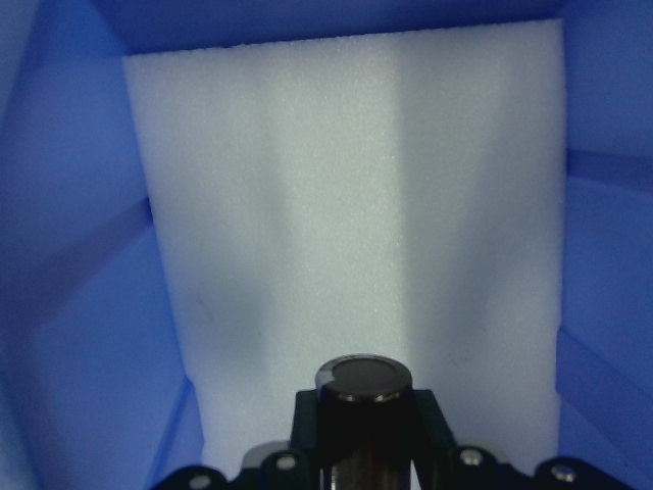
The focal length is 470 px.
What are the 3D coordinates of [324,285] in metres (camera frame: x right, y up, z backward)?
(-0.004, -0.020, -0.222)

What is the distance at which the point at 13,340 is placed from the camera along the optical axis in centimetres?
10.9

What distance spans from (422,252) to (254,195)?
0.08 metres

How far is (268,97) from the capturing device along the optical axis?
198 mm

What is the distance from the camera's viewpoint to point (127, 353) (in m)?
0.17

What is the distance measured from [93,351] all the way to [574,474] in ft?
0.44

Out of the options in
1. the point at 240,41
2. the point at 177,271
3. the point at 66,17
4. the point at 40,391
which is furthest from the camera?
the point at 177,271

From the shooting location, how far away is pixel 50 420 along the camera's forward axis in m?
0.12

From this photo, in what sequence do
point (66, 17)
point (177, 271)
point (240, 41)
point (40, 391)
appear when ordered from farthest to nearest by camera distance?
point (177, 271), point (240, 41), point (66, 17), point (40, 391)

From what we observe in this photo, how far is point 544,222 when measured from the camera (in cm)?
22.5

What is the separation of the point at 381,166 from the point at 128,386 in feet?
0.44

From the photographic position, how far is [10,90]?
0.12 m

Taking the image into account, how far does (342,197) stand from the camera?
0.21 m

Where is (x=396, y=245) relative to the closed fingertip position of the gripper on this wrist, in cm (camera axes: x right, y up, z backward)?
(1.9, 5.8, -6.1)

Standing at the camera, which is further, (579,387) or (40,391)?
(579,387)

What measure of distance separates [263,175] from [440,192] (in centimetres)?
8.1

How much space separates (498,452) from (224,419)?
15.3 cm

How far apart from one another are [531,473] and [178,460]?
190 millimetres

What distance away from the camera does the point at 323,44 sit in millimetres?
196

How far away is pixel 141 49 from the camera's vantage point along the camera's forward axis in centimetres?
18.7

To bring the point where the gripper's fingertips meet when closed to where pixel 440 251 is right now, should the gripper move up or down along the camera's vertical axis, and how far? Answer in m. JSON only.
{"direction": "up", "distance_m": 0.055}

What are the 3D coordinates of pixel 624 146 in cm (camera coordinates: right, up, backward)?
(11.4, 3.7, -18.4)

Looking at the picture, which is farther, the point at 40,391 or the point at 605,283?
the point at 605,283

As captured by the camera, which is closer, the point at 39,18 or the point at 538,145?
the point at 39,18

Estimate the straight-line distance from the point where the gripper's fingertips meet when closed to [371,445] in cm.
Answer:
2.2

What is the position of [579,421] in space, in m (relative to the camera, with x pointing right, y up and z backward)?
(0.123, -0.089, -0.234)

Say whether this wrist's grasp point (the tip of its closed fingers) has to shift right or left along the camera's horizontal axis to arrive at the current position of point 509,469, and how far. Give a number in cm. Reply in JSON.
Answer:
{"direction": "right", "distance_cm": 3.1}
